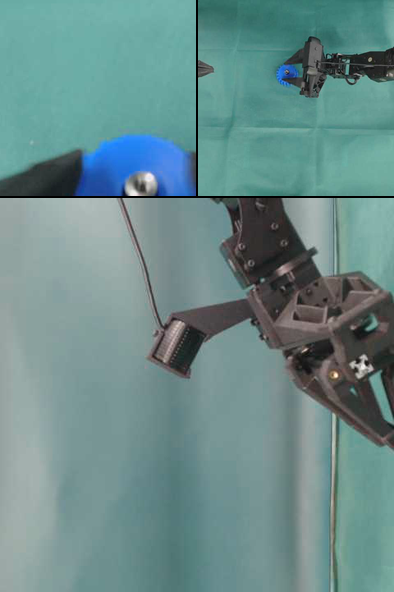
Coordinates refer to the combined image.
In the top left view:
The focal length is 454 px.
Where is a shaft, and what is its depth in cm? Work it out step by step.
Location: (141, 187)
Edges: (123, 190), (157, 190)
Apparent size = 157 - 123 = 34 px
Actual size: about 1.3 cm
Distance from the camera = focal length * actual size / apparent size = 454 * 1.3 / 34 = 17.4 cm
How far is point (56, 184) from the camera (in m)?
0.118
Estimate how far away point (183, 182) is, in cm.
17.1
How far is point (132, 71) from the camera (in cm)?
24.7
